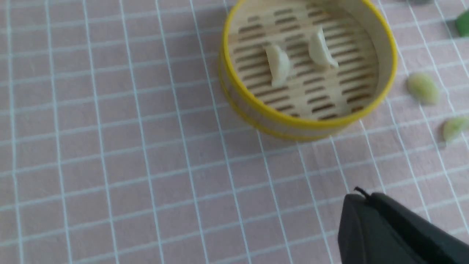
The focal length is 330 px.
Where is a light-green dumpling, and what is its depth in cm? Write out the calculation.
Pixel: (424, 90)
Endpoints: (410, 74), (437, 102)
Apparent size = sqrt((437 - 410)^2 + (102 - 74)^2) = 39 px
Physical size ≈ 5.8 cm
Distance from the camera = focal length * physical size / apparent size = 330 * 5.8 / 39 = 49.1 cm
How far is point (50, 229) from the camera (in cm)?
37.4
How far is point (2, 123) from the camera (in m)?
0.404
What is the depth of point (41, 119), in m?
0.412
